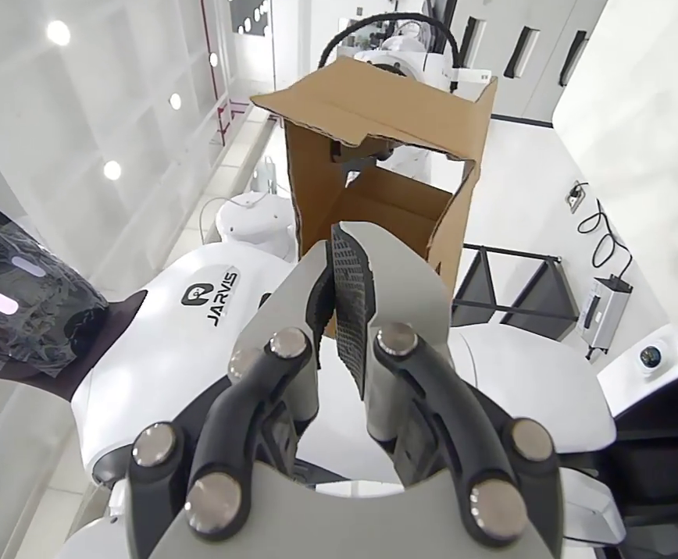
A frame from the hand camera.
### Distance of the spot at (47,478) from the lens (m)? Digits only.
4.497

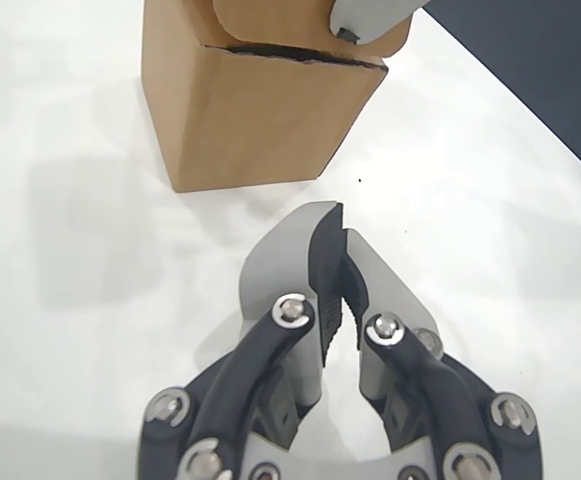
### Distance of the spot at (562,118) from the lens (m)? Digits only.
0.381

